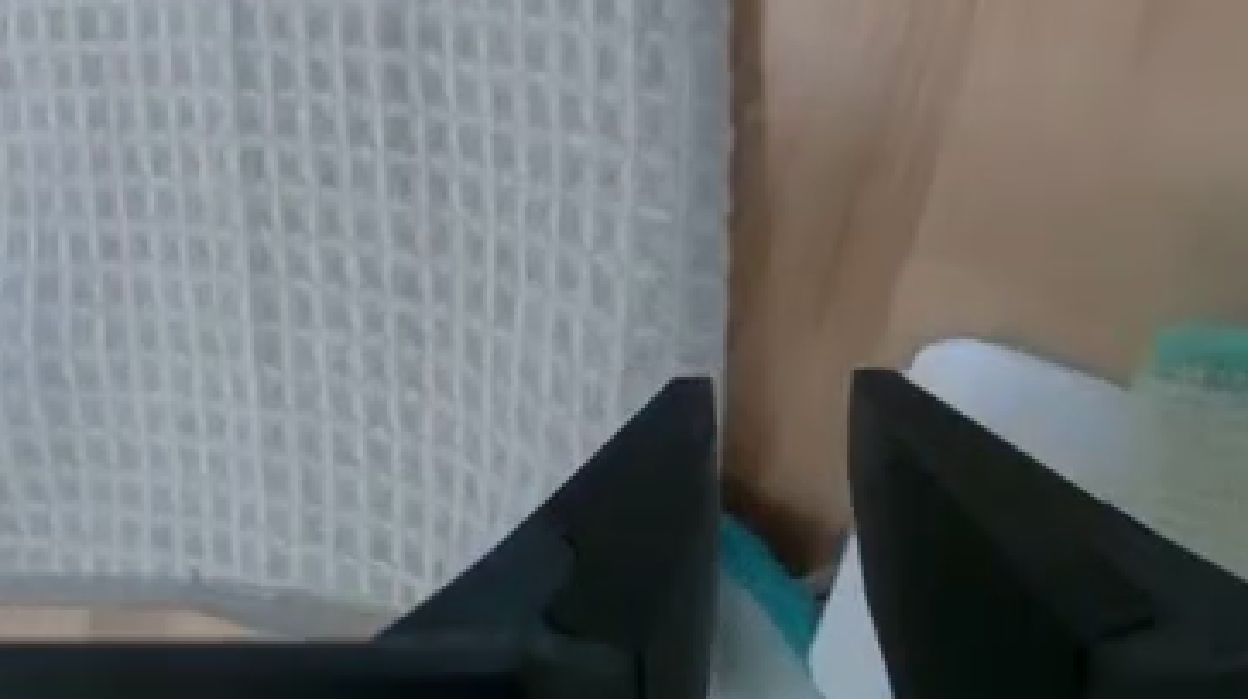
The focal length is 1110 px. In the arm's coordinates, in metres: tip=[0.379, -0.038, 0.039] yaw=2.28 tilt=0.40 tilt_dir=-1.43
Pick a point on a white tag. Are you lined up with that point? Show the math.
White tag: at (1006, 399)
Going straight down, the gripper lands at: (863, 322)
Error right in the picture: about 0.020 m
Error up in the picture: about -0.009 m
Picture right, in the arm's axes = (cos(yaw), sin(yaw)) = (cos(2.28), sin(2.28)) = (-0.651, 0.759)
Picture up, in the arm's axes = (-sin(yaw), cos(yaw)) = (-0.759, -0.651)
Move = error right * picture right + error up * picture up = 0.020 * (-0.651, 0.759) + (-0.009) * (-0.759, -0.651) = (-0.006, 0.021) m
Goal = tip + move = (0.379, -0.038) + (-0.006, 0.021) = (0.373, -0.017) m
Length of the move = sqrt((-0.006)^2 + 0.021^2) = 0.022 m
Lined up (within 0.02 m)? 0.022 >= 0.02, so no
